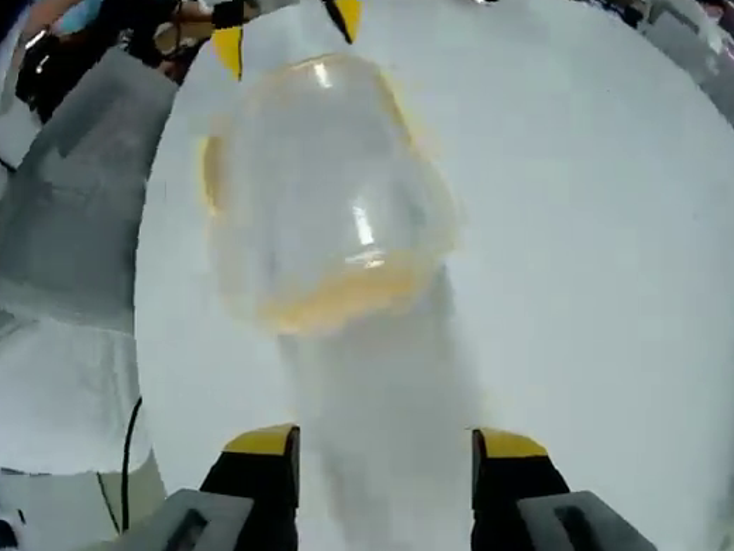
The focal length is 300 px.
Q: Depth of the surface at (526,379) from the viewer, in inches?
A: 5.9 inches.
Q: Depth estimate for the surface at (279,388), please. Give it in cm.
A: 16.9 centimetres.
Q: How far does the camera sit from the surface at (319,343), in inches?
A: 6.9 inches.
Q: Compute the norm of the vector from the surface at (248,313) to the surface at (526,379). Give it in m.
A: 0.181 metres.
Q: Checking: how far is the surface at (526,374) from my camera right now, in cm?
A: 15.0 centimetres.
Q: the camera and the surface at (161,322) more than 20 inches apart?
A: No.
